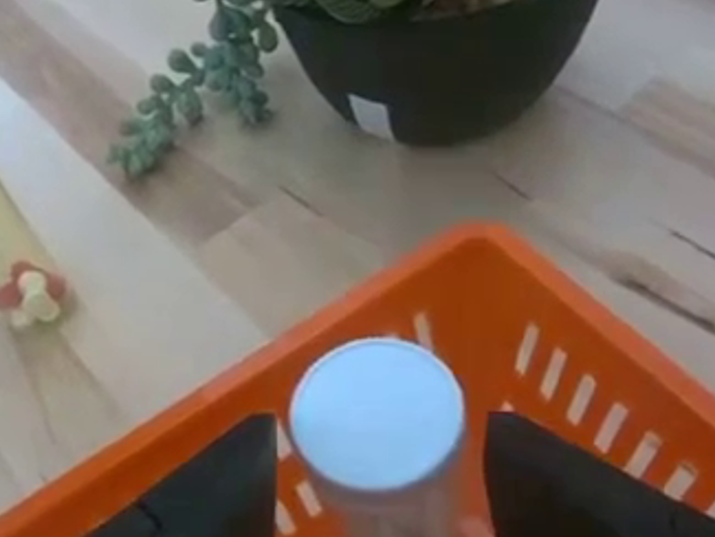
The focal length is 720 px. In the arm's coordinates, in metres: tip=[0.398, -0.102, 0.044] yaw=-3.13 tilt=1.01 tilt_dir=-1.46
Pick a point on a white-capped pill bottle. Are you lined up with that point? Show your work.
White-capped pill bottle: pixel (377, 434)
Going straight down, the gripper lands at: (383, 437)
Offset right in the image: about -0.001 m
Offset up in the image: about -0.001 m
Image right, in the arm's axes = (cos(yaw), sin(yaw)) = (cos(-3.13), sin(-3.13)) = (-1.000, -0.012)
Image up, in the arm's axes = (-sin(yaw), cos(yaw)) = (0.012, -1.000)
Move = offset right * image right + offset up * image up = -0.001 * (-1.000, -0.012) + (-0.001) * (0.012, -1.000) = (0.001, 0.001) m
New position = tip + move = (0.398, -0.102) + (0.001, 0.001) = (0.399, -0.101) m
Length of the move = sqrt(0.001^2 + 0.001^2) = 0.001 m
Lined up (within 0.02 m)? 0.001 < 0.02, so yes
